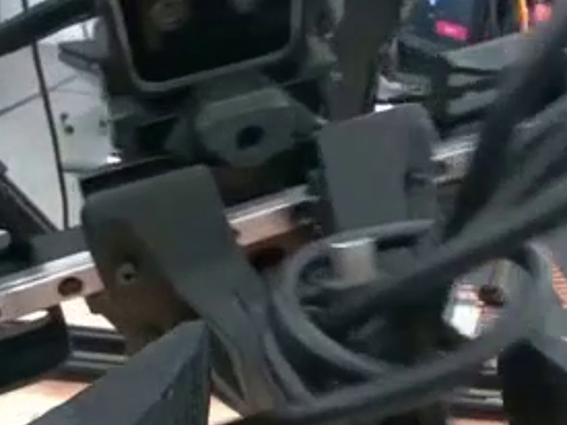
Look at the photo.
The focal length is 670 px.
For this image, determine the depth of the spot at pixel x=207, y=155. Answer in metres.
Answer: 0.166 m.
Say the depth of the spot at pixel x=238, y=93. Answer in metres.
Answer: Approximately 0.166 m.
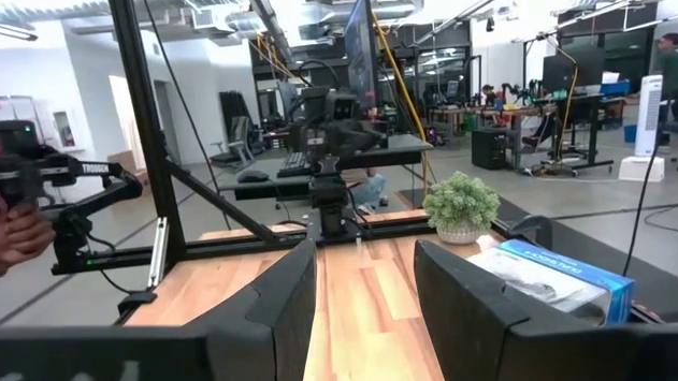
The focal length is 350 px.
For this image, determine the depth of the spot at pixel x=86, y=79. Answer in metres.
Answer: 4.768 m.
Say the depth of the spot at pixel x=530, y=57. Answer in metres.
Answer: Approximately 5.292 m.
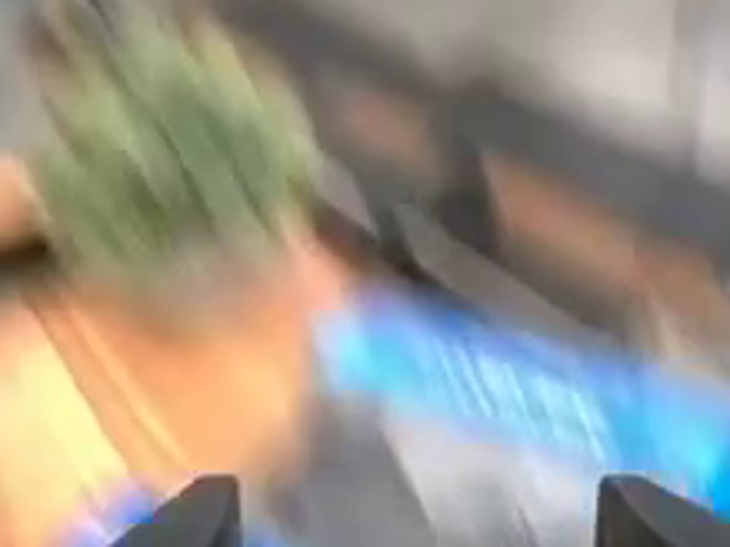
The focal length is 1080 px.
For this image, determine the depth of the spot at pixel x=291, y=155. Answer in metres.
Answer: 0.550 m.
Say the depth of the spot at pixel x=615, y=448. Answer in metres.
Answer: Approximately 0.378 m.
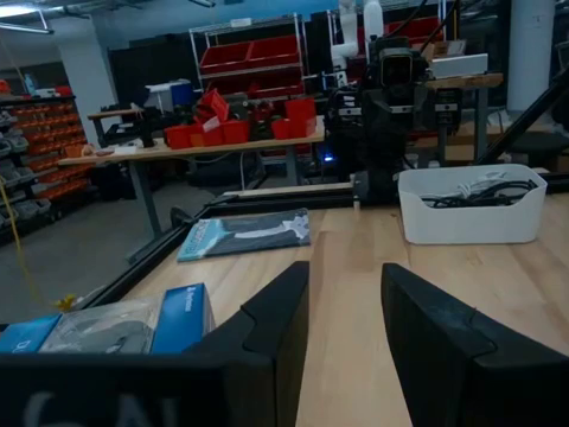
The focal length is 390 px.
For this image, determine the depth of the spot at pixel x=103, y=259. Answer in metres.
Answer: 3.390 m.
Say the depth of the spot at pixel x=119, y=346. Answer in metres.
Answer: Approximately 0.325 m.
